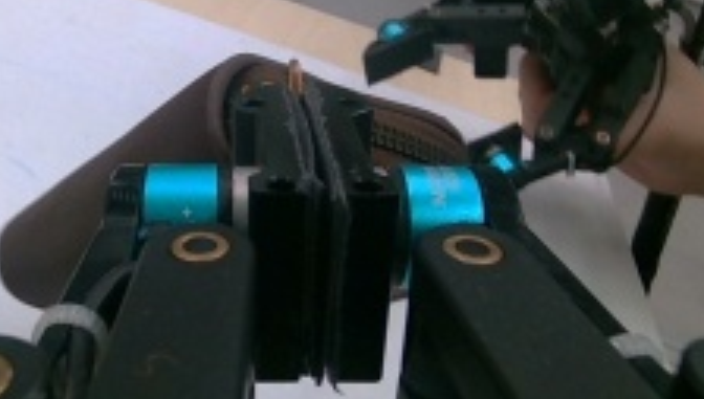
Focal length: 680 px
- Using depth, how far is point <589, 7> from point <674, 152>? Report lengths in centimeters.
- About 9 centimeters.
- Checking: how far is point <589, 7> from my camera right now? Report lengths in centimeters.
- About 30 centimeters.
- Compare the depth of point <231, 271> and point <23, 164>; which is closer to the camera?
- Point <231, 271>.
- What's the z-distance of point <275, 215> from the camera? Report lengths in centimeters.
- About 8 centimeters.
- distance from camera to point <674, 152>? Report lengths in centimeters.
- About 35 centimeters.
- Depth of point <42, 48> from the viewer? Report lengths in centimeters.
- About 37 centimeters.
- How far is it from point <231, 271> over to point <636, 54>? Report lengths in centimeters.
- About 28 centimeters.
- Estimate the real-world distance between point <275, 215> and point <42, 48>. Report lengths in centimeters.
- About 35 centimeters.
